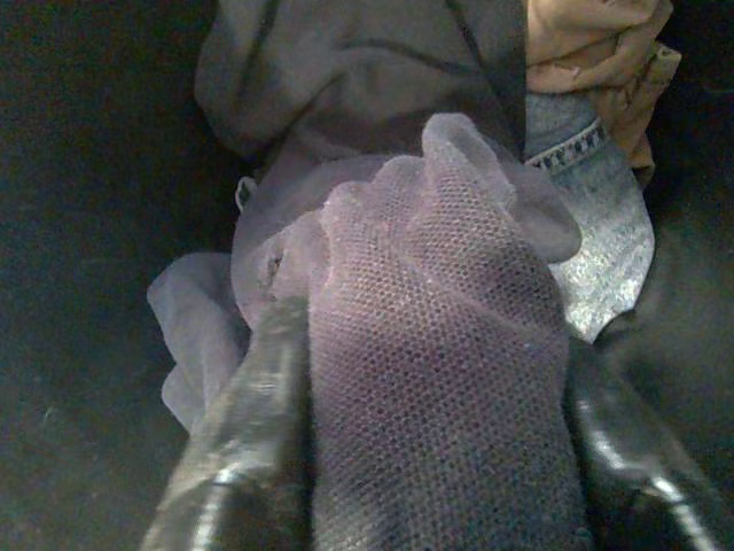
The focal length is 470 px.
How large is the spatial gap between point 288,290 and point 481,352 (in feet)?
0.173

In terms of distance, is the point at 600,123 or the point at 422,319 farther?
the point at 600,123

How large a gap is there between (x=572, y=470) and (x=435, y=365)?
2.2 centimetres

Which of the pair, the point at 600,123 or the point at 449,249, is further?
the point at 600,123

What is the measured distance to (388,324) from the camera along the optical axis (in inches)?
2.48

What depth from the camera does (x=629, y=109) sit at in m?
0.263

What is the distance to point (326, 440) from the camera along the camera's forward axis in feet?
0.206

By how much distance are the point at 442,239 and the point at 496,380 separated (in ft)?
0.072

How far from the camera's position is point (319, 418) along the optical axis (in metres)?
0.064

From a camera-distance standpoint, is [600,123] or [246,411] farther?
[600,123]

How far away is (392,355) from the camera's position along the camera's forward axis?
0.205 feet

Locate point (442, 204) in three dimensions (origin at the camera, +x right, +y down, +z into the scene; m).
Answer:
(0.011, -0.011, 0.074)

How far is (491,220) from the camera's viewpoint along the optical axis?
7.0 centimetres

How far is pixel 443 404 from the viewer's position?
0.198ft

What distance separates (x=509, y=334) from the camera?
0.208 ft

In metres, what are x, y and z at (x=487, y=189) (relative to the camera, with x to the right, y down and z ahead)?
(0.019, -0.014, 0.075)

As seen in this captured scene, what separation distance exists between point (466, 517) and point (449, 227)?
39mm

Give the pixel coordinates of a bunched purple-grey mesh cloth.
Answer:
(437, 344)

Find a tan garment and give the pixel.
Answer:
[596, 46]
